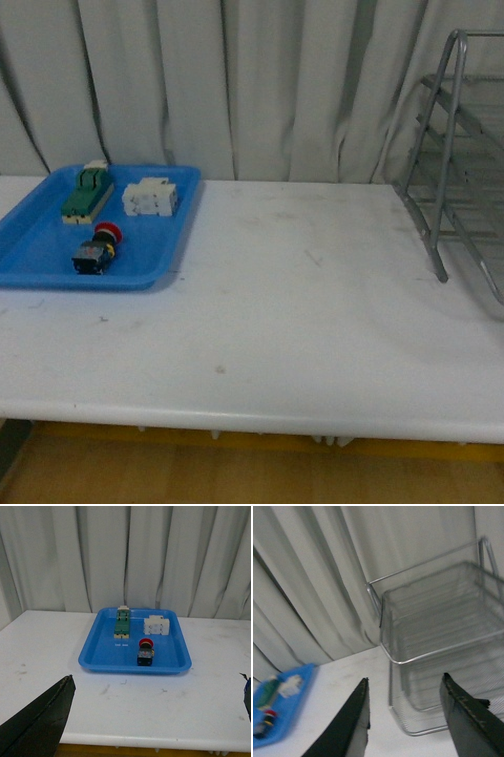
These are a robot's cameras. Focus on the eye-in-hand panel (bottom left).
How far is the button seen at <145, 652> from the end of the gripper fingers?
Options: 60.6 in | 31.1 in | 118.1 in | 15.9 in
15.9 in
